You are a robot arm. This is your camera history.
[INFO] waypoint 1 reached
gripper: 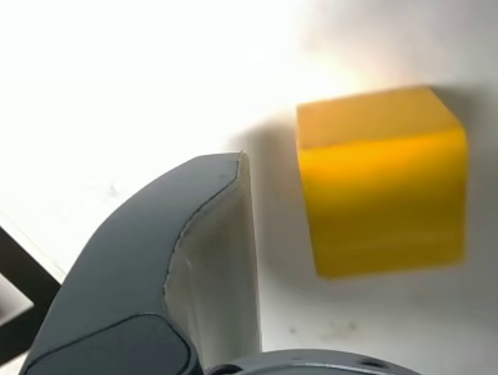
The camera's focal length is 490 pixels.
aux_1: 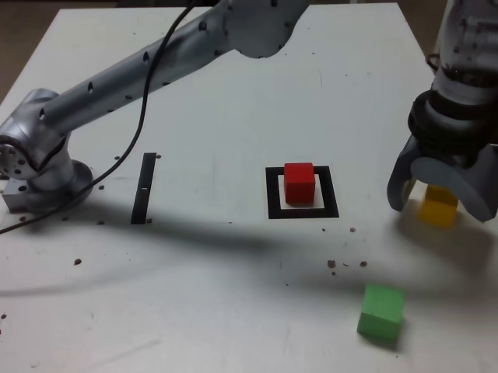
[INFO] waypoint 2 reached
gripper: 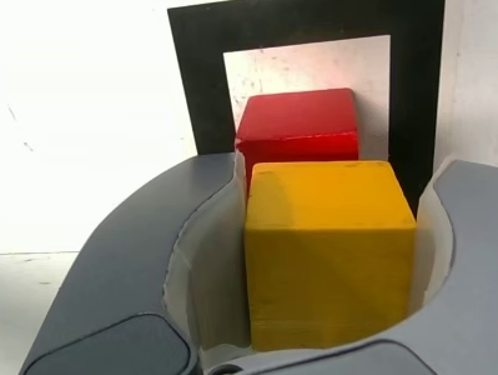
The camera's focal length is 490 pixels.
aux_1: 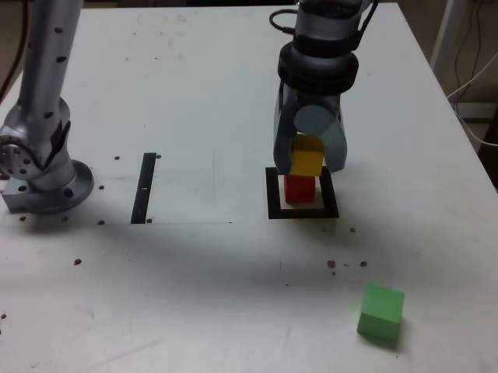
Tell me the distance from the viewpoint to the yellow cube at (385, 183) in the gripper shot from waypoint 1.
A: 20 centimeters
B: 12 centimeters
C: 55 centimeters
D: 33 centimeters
B
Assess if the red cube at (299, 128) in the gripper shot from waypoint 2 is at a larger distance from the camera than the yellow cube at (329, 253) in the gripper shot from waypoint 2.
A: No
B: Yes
B
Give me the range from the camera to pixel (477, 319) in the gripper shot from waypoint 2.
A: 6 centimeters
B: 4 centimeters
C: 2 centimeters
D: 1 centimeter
A
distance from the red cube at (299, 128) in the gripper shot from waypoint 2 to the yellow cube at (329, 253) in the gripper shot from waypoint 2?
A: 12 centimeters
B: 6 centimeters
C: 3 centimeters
B
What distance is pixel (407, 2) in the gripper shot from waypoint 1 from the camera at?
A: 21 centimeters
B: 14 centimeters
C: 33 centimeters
B
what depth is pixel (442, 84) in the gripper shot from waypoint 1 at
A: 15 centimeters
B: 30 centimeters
A
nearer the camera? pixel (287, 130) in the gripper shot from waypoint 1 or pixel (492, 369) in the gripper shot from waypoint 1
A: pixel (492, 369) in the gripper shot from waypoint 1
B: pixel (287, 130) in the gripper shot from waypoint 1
B
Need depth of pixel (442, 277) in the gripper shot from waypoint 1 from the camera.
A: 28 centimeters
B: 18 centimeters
B
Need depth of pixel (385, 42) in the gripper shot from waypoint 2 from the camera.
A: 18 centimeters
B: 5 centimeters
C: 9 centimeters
A
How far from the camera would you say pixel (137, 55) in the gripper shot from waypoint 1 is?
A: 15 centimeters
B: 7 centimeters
A
